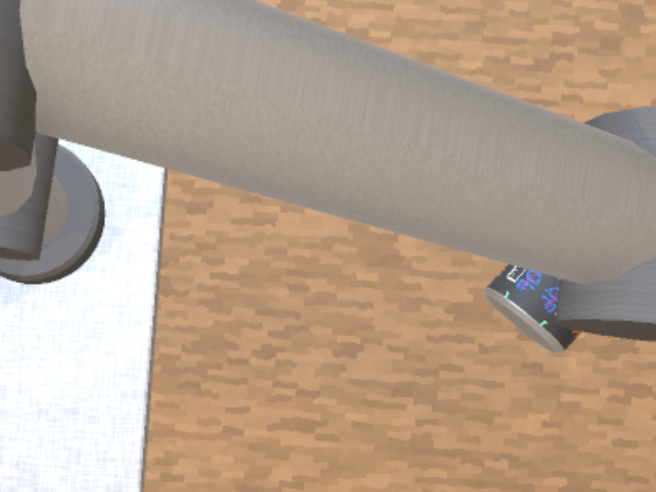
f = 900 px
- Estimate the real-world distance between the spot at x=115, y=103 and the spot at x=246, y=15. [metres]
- 0.06 m
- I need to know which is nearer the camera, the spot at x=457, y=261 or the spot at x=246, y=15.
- The spot at x=246, y=15
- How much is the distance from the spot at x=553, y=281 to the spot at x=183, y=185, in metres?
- 1.04 m
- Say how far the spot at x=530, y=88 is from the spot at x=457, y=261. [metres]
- 0.34 m
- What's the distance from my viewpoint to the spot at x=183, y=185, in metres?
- 1.60 m
